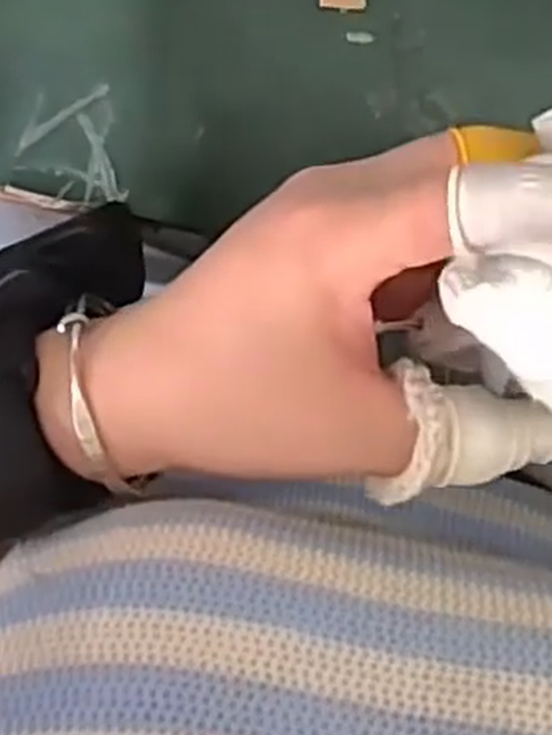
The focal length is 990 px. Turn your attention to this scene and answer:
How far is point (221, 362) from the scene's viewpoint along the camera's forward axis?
25.3cm

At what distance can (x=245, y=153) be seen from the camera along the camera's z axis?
0.34m

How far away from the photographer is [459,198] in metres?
0.23

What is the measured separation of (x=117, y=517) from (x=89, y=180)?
127 mm

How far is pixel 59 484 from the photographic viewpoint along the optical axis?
0.902 ft

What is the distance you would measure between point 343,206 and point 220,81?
11.9cm

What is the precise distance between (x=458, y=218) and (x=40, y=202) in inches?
6.65

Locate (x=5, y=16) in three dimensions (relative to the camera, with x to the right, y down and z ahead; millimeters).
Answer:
(-96, -125, 334)

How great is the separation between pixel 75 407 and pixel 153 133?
0.12 meters

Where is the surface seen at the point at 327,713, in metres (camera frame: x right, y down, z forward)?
(0.011, 0.074, 0.233)

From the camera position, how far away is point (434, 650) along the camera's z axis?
0.795ft

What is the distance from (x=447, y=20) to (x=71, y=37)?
13.1cm

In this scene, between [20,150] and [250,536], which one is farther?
[20,150]

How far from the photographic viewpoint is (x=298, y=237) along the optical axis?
0.24 m

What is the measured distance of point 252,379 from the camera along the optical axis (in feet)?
0.82

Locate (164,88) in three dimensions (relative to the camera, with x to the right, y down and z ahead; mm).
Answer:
(-39, -97, 333)

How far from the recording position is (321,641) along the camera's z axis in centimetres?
24.1

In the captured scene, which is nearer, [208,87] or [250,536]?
[250,536]

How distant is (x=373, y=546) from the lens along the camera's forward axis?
26.7 centimetres

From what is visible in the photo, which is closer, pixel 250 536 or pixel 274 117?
pixel 250 536

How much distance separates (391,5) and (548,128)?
112mm
